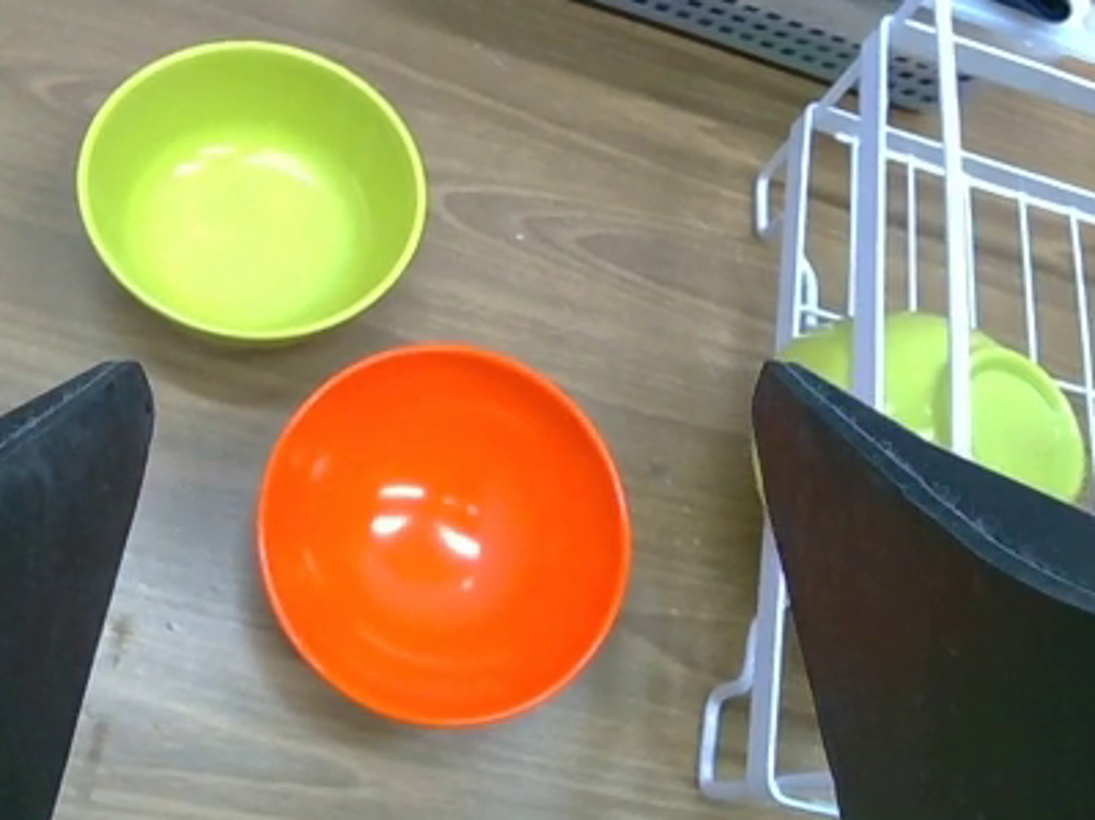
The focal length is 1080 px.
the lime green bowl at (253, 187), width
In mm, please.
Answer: It's about 112 mm across.
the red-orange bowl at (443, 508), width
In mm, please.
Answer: It's about 112 mm across.
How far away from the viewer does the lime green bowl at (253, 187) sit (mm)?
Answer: I'd say 399 mm.
